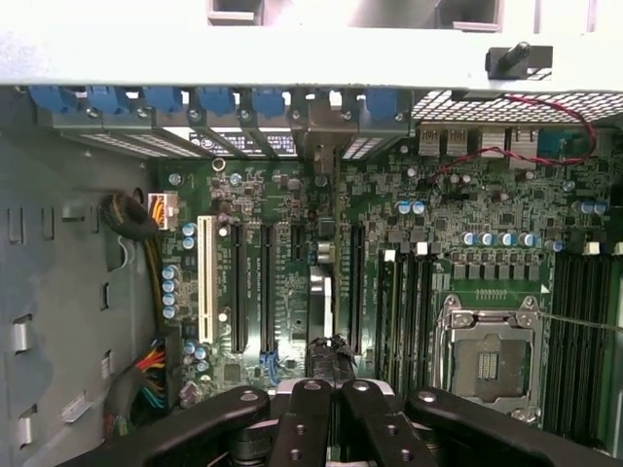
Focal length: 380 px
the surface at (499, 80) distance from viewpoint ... 111 mm
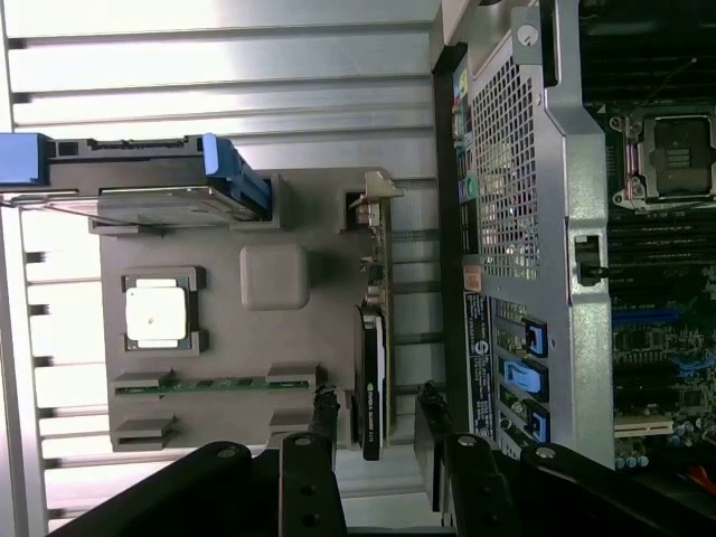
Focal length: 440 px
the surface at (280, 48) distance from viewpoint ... 330 mm
